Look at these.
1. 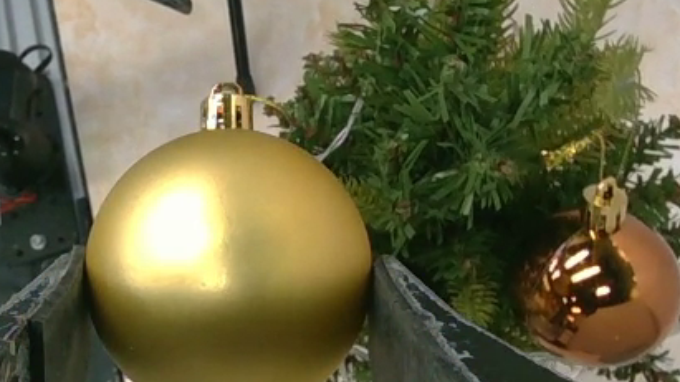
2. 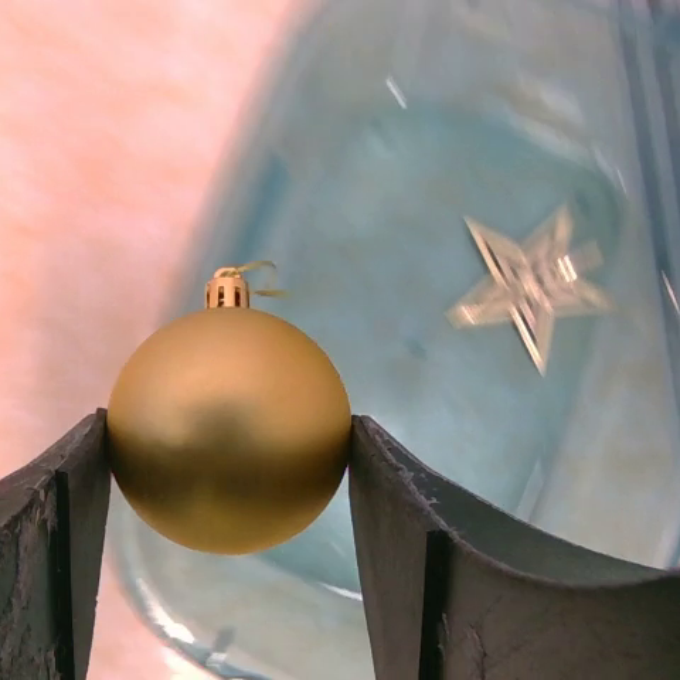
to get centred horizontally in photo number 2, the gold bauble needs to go right.
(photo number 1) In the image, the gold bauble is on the left.
